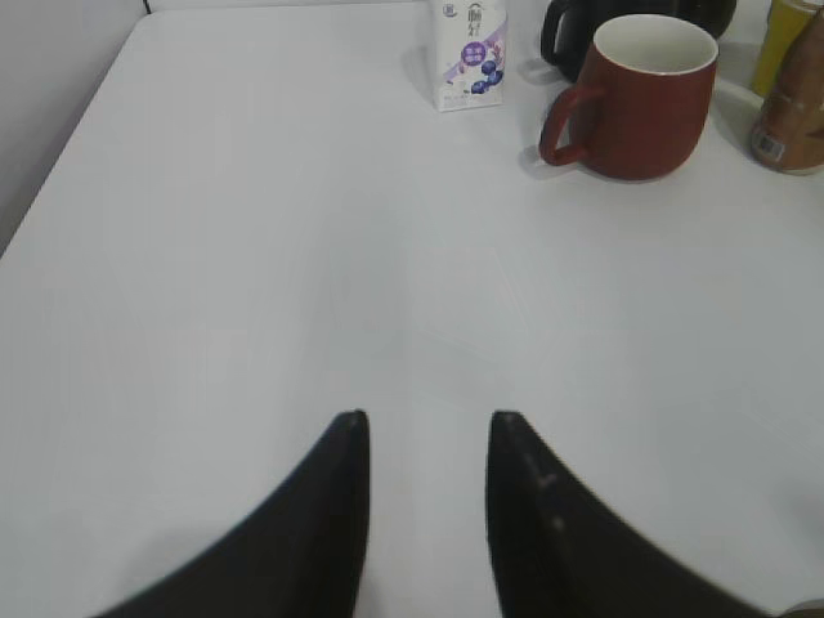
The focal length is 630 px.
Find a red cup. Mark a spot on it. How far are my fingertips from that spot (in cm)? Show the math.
Where the fingertips would meet: pixel (424, 454), depth: about 12.0 cm
Red cup: pixel (646, 97), depth: about 39.5 cm
Forward = object depth - fingertip depth = 39.5 - 12.0 = 27.5 cm
Right of the fingertips: about 14.3 cm
Down from the fingertips: about -15.0 cm
Straight-line distance = sqrt(forward^2 + right^2 + down^2) = sqrt(27.5^2 + 14.3^2 + (-15.0)^2) = 34.4 cm
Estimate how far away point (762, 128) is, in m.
0.450
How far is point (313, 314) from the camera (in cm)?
37.2
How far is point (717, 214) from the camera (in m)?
0.421
